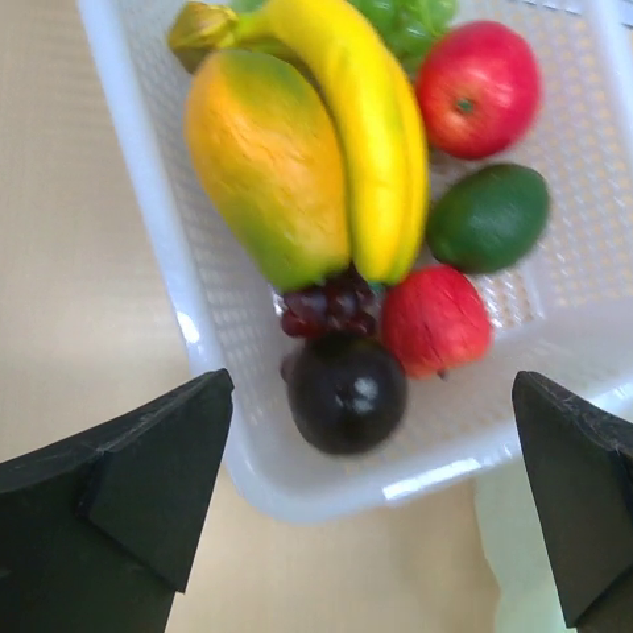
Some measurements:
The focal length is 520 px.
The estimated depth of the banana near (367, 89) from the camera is 10in.
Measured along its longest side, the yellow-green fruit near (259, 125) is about 4in.
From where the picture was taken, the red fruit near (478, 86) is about 11in away.
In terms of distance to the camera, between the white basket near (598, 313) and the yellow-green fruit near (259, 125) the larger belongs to the white basket.
